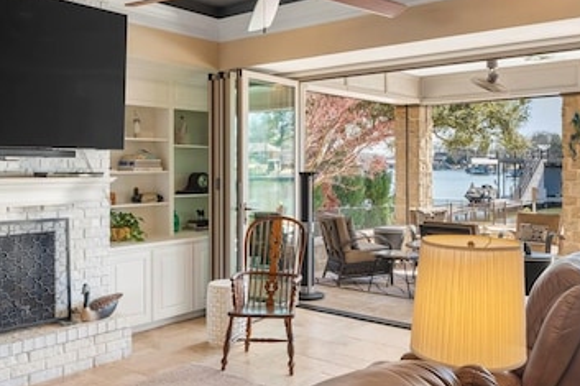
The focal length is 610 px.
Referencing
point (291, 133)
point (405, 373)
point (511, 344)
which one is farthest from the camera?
point (291, 133)

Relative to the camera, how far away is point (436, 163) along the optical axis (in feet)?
32.3

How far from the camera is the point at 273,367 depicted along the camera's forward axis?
4.37 meters

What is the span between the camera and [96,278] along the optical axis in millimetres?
4754

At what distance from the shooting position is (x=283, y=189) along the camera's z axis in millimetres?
6243

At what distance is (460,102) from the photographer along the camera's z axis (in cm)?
917

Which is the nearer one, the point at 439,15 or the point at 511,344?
the point at 511,344

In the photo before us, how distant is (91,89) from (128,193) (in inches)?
56.0

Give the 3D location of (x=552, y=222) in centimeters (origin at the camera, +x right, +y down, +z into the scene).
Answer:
(285, 32, 647)

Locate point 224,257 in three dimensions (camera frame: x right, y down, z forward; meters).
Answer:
(-0.61, 0.59, 5.75)

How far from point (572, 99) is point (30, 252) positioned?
6.57m

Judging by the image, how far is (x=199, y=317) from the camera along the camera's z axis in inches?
228

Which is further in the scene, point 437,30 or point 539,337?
point 437,30

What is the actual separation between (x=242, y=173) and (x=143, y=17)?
1629mm

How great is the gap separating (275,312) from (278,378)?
444 mm

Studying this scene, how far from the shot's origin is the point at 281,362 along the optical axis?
448cm

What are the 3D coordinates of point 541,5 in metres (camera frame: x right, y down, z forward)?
(1.62, -1.21, 3.79)

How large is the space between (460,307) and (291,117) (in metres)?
4.73

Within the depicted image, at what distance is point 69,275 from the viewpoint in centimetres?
457

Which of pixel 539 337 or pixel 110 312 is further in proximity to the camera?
pixel 110 312

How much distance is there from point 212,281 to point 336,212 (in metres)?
3.45

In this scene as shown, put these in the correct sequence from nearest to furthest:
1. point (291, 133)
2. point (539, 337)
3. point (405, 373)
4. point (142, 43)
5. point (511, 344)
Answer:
point (405, 373)
point (511, 344)
point (539, 337)
point (142, 43)
point (291, 133)

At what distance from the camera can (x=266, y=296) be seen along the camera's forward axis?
456 cm
